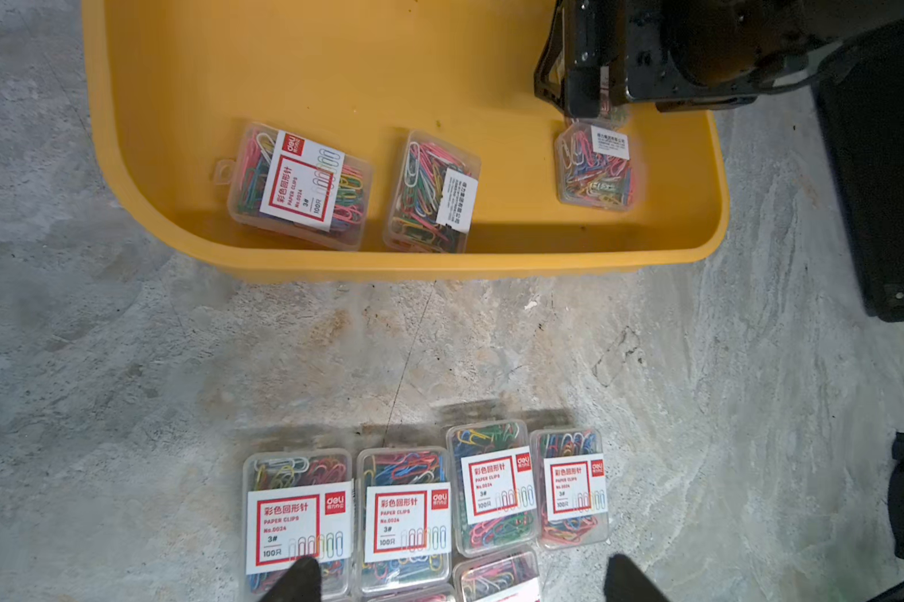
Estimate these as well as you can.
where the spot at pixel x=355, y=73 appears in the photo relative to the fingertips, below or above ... Above.
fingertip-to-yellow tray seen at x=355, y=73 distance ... 289 mm.
